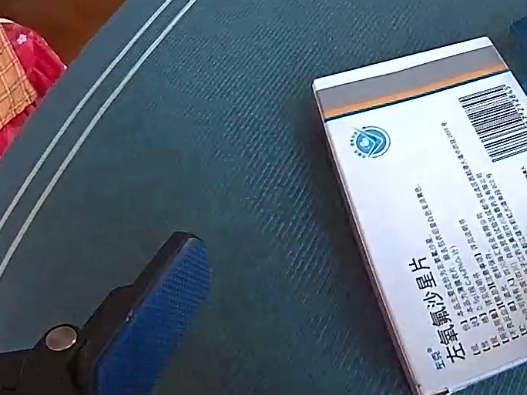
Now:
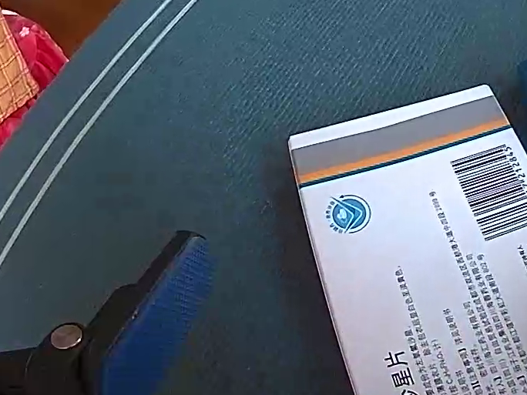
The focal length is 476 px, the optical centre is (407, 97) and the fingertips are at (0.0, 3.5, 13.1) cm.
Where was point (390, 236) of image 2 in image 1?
[408, 159]
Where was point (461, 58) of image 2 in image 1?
[461, 18]
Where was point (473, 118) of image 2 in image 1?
[476, 63]
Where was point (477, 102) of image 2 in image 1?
[478, 50]
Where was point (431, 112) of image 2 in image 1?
[438, 58]
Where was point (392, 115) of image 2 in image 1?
[405, 61]
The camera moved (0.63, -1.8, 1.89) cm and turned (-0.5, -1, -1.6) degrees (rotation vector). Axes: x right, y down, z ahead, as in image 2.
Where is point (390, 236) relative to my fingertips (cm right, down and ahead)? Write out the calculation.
In image 1: (408, 159)
Lens distortion: small
Corrected for the turn = (408, 159) rotated by (0.5, 1, 1.6) degrees = (415, 155)
Disparity in y = 155 - 236 = -81 px
Pixels from centre = 155 - 97 = 58 px
Depth = (focal length · move down - pixels from centre · move ahead) / disparity = (476 · (-1.8) - 58 · 1.89) / (-81) = (-856.8 - 109.62) / (-81) = -966.42 / (-81) = 11.9 cm
Right of the camera = (x - centre x) · depth / focal length = (390 - 407) · 11.9 / 476 = -0.4 cm
Down from the camera = (y - centre y) · depth / focal length = (236 - 97) · 11.9 / 476 = 3.5 cm
From the fingertips = (right, down, depth) - fingertips = (-0.4, 3.5, 11.9) - (0.0, 3.5, 13.1) = (-0.4, 0.0, -1.2) cm
Is that point where the fingertips would close? yes
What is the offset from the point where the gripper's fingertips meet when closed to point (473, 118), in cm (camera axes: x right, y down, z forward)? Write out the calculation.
In image 1: (476, 63)
Lens distortion: small
Corrected for the turn = (476, 63) rotated by (0.5, 1, 1.6) degrees = (486, 61)
Disparity in y = 61 - 118 = -57 px
Pixels from centre = 61 - 97 = -36 px
Depth = (focal length · move down - pixels from centre · move ahead) / disparity = (476 · (-1.8) - (-36) · 1.89) / (-57) = (-856.8 - (-68.04)) / (-57) = -788.76 / (-57) = 13.8 cm
Right of the camera = (x - centre x) · depth / focal length = (473 - 407) · 13.8 / 476 = 1.9 cm
Down from the camera = (y - centre y) · depth / focal length = (118 - 97) · 13.8 / 476 = 0.6 cm
From the fingertips = (right, down, depth) - fingertips = (1.9, 0.6, 13.8) - (0.0, 3.5, 13.1) = (1.9, -2.9, 0.7) cm
Is that point where the fingertips would close? no
